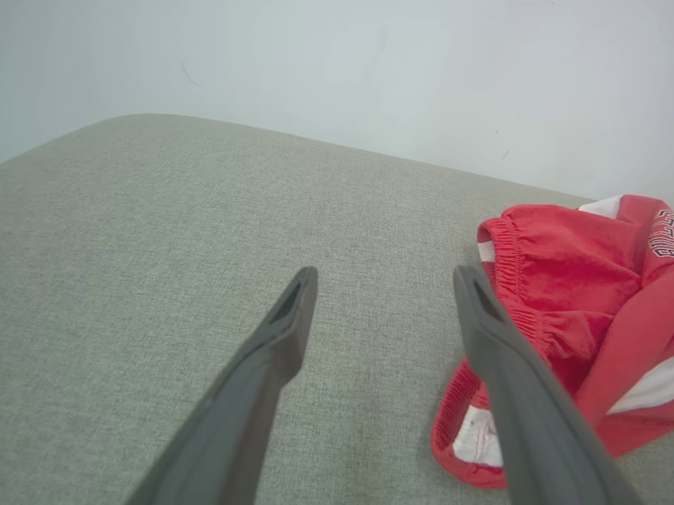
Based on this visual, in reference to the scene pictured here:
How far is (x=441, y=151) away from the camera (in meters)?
0.643

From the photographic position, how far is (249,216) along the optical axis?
11.30 inches

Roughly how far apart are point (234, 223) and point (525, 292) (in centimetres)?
22.3

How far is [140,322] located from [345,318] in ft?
0.388

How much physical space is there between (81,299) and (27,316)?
2.6 centimetres

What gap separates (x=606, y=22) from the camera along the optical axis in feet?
1.627

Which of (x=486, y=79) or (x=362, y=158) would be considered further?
(x=486, y=79)

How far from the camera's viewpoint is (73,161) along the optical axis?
0.346 metres

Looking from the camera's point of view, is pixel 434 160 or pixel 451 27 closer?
pixel 451 27

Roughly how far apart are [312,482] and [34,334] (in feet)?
0.550

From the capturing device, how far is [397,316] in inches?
8.75

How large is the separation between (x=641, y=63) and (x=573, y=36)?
0.460 feet

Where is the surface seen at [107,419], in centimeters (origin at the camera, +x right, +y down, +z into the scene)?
(-10.7, 7.9, 16.3)

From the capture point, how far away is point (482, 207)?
1.174ft

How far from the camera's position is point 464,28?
535 mm

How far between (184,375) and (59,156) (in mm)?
303

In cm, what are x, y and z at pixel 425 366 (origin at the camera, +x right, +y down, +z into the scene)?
(5.3, 7.0, 19.7)

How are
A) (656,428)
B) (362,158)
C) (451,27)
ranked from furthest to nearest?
(451,27) → (362,158) → (656,428)

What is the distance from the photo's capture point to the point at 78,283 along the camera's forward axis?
0.219 metres

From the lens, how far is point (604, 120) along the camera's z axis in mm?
571

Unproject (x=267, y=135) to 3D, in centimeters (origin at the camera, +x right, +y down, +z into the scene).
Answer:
(-9.0, -15.3, 46.1)

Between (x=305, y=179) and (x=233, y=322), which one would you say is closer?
(x=233, y=322)

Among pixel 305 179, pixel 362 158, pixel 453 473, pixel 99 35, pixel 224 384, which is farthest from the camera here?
pixel 99 35
